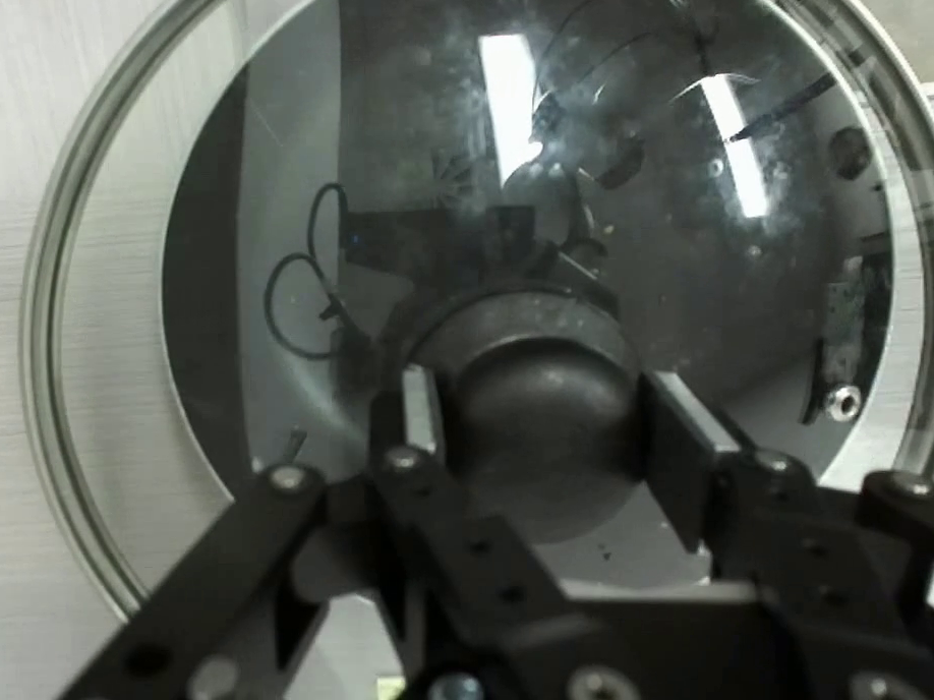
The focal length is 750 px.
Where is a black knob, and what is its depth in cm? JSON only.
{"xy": [543, 406], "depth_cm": 15.5}
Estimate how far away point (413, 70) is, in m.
0.194
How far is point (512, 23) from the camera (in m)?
0.191
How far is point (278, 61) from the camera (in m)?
0.194
